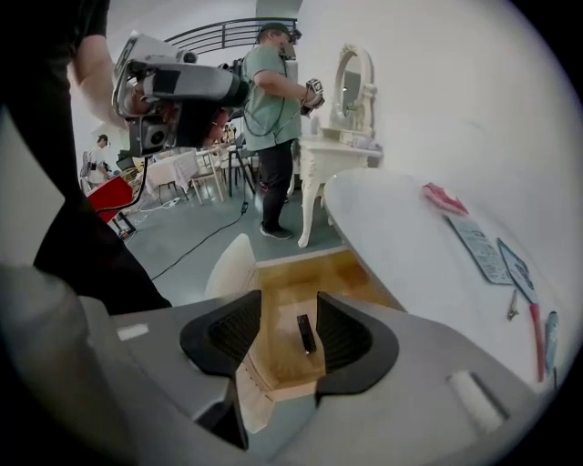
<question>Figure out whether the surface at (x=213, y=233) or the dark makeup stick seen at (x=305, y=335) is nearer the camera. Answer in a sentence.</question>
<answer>The dark makeup stick seen at (x=305, y=335) is closer to the camera.</answer>
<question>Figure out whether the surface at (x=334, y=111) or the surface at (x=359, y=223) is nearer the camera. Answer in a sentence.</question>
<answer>The surface at (x=359, y=223) is closer to the camera.</answer>
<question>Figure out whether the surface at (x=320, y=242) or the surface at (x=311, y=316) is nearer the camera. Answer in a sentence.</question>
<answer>The surface at (x=311, y=316) is closer to the camera.</answer>
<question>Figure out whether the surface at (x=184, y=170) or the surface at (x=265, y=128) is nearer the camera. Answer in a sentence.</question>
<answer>The surface at (x=265, y=128) is closer to the camera.</answer>
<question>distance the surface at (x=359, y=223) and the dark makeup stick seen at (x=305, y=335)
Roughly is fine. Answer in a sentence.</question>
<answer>The distance is about 8 inches.</answer>
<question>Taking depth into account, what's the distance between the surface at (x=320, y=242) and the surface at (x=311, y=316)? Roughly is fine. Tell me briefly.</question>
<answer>approx 36 inches</answer>
